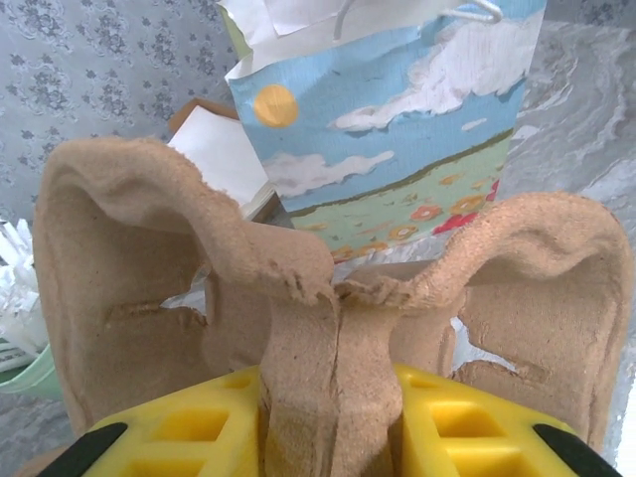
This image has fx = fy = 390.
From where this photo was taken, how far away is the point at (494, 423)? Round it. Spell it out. Six centimetres
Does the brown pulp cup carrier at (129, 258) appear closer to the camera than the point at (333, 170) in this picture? Yes
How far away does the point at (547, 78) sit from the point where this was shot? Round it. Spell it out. Fifty-three centimetres
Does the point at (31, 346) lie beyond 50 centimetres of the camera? No
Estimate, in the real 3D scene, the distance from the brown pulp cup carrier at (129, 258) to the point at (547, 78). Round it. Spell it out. Sixty-one centimetres
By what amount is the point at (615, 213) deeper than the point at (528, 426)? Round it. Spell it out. Thirty-six centimetres
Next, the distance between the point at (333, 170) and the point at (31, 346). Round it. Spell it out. Twenty-eight centimetres
